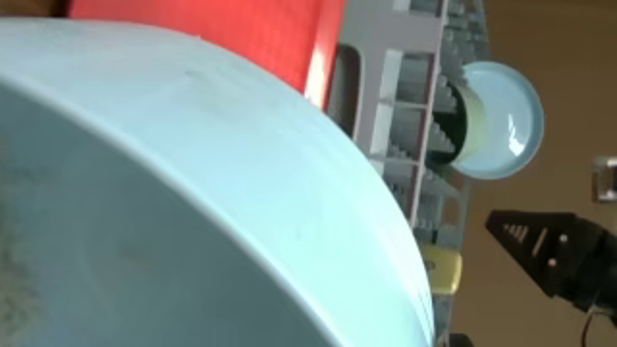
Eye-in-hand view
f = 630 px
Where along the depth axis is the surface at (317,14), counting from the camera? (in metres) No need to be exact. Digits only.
0.53
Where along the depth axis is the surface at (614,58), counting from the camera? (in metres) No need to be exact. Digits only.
1.00
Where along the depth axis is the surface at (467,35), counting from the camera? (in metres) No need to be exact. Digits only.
0.81
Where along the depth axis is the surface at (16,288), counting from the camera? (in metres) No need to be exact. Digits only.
0.12
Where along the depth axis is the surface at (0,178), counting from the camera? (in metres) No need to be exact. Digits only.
0.11
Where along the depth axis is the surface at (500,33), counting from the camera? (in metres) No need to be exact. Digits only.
1.09
